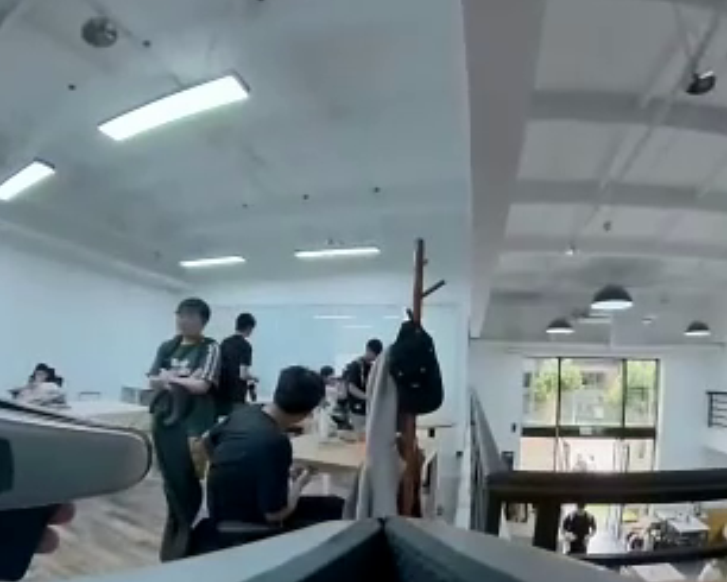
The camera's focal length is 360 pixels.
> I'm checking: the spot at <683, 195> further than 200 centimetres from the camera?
Yes.
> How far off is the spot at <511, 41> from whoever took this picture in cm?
89.9
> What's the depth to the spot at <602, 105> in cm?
292.9
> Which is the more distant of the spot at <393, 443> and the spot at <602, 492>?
spot at <393, 443>
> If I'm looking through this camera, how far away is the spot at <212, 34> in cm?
252.8
